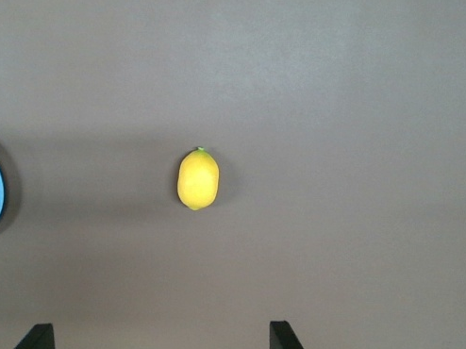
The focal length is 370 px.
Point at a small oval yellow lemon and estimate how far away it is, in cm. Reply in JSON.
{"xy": [198, 173], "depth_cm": 51.8}
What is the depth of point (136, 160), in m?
0.575
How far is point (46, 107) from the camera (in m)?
0.556
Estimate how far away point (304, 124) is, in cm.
55.4
